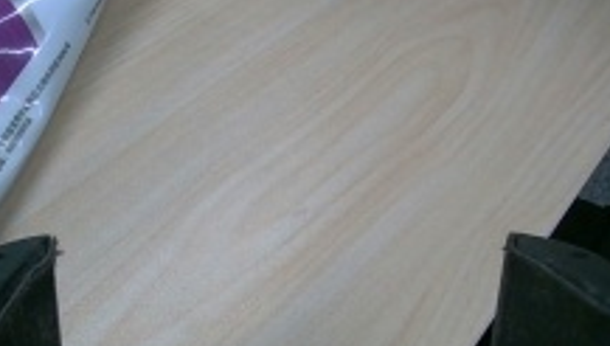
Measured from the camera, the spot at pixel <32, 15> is 6.6 in away.
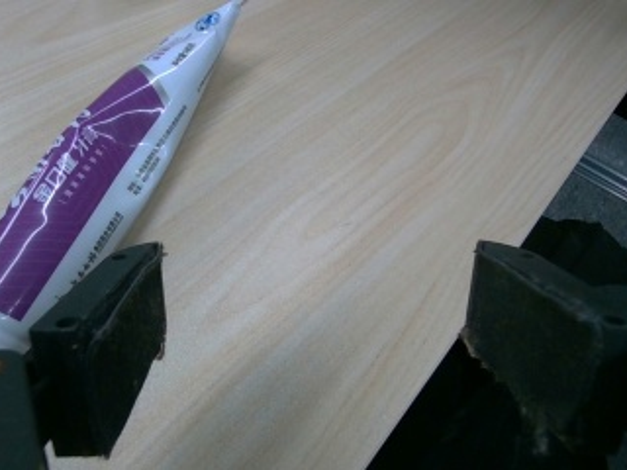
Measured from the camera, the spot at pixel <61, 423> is 2.5 in away.
